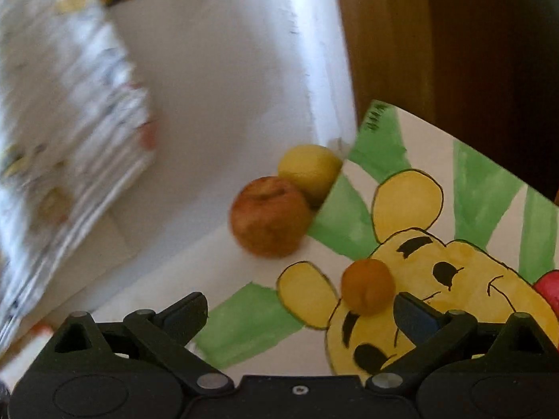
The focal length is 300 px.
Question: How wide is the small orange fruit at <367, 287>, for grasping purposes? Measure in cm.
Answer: About 3.8 centimeters, judging by the image.

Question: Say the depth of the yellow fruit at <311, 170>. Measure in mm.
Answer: Around 256 millimeters.

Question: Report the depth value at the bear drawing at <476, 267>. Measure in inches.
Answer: Its depth is about 7.4 inches.

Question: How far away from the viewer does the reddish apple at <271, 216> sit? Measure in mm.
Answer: Looks like 228 millimeters.

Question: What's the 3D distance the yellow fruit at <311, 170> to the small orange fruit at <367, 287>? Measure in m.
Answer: About 0.115 meters apart.

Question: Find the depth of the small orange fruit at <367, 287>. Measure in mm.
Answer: 189 millimeters.

